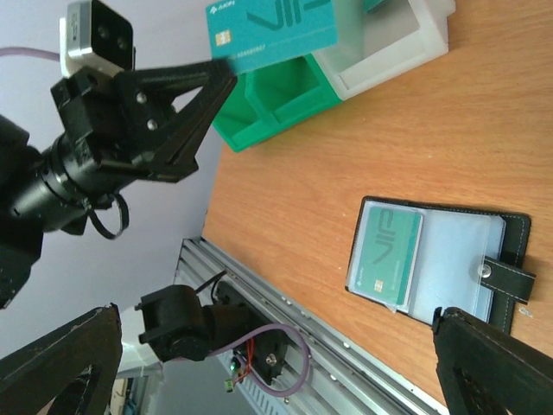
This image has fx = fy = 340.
Rotating the image by a full turn, which half holds the card holder at (x=511, y=284), right or left?
Answer:
right
Suppose two copies of the card holder at (x=511, y=284) slid sideways at the same speed in opposite directions. Which way, left or right, is the one that exits the photo first going?
Answer:
right
